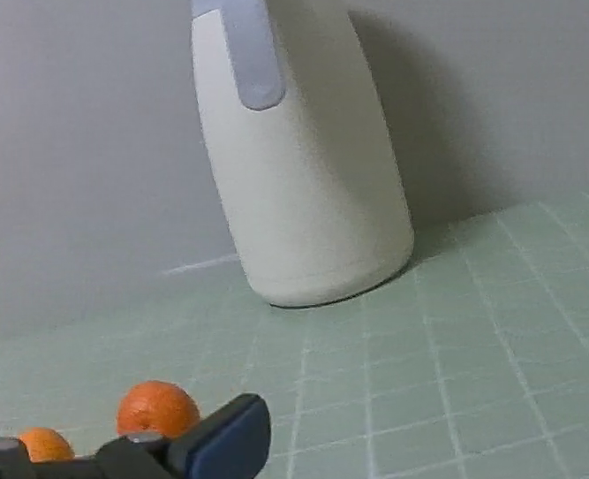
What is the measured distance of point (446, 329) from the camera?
1.178ft

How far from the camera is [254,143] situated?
0.42m

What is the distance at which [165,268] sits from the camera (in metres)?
0.60

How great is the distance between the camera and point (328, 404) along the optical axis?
0.32m

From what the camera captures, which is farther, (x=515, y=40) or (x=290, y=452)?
(x=515, y=40)

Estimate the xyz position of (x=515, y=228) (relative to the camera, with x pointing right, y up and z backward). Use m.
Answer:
(0.166, 0.009, -0.476)

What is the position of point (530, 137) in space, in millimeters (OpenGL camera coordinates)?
(194, 86, -517)

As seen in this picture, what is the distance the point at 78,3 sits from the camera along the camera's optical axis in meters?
0.54

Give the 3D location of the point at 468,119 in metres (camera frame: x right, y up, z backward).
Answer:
(0.141, 0.099, -0.521)

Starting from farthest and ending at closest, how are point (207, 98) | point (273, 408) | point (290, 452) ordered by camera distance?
point (207, 98) > point (273, 408) > point (290, 452)

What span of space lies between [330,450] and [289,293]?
0.576ft

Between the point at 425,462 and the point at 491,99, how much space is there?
1.148 feet

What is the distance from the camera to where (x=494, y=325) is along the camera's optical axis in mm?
344

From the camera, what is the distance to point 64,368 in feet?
1.57

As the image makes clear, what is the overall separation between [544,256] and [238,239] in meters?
0.21

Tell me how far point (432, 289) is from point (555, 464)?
0.20 meters

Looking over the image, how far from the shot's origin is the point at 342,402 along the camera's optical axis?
1.054 ft

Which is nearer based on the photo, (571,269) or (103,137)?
(571,269)

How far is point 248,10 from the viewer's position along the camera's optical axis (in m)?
0.36

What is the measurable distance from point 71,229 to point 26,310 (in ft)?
0.35

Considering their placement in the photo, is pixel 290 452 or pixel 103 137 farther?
pixel 103 137

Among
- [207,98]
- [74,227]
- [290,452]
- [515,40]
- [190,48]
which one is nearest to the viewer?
[290,452]

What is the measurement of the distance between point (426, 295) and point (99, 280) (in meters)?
0.34
